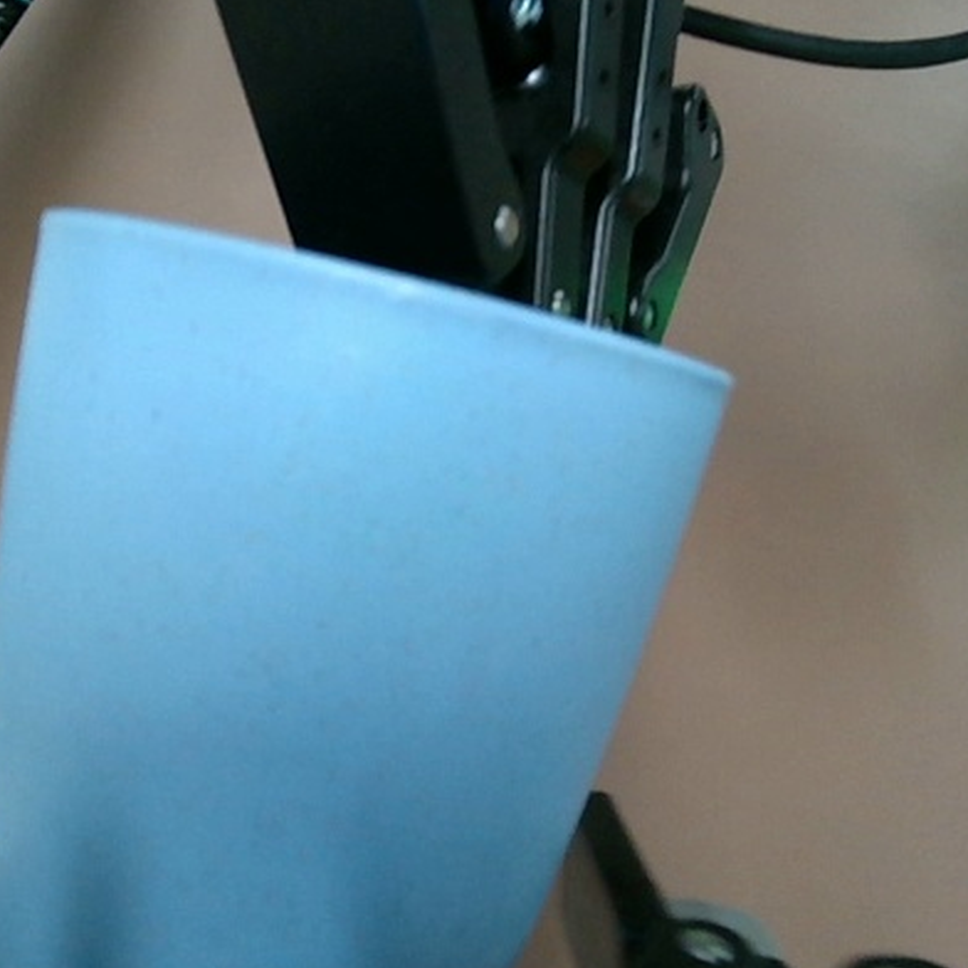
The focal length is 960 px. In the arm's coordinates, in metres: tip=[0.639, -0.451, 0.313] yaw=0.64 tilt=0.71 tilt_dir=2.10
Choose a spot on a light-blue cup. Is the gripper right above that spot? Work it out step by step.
Light-blue cup: at (342, 529)
Spot straight below the gripper: (313, 817)
Offset right in the image ~ -0.001 m
Offset up in the image ~ -0.001 m
Image right, in the arm's axes = (cos(yaw), sin(yaw)) = (cos(0.64), sin(0.64)) = (0.802, 0.597)
Image up, in the arm's axes = (-sin(yaw), cos(yaw)) = (-0.597, 0.802)
Move = offset right * image right + offset up * image up = -0.001 * (0.802, 0.597) + (-0.001) * (-0.597, 0.802) = (0.000, -0.001) m
New position = tip + move = (0.639, -0.451) + (0.000, -0.001) = (0.639, -0.452) m
Length of the move = sqrt(0.000**2 + (-0.001)**2) = 0.001 m
Lined up (within 0.02 m)? 0.001 < 0.02, so yes
